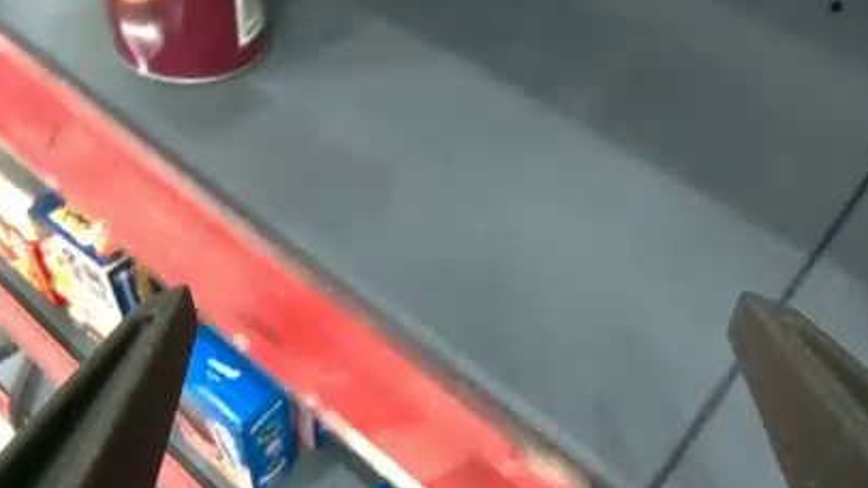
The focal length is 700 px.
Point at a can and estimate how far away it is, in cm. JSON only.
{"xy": [189, 3], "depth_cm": 26.5}
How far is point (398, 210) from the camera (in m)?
0.258
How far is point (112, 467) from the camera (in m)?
0.089
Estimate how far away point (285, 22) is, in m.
0.319
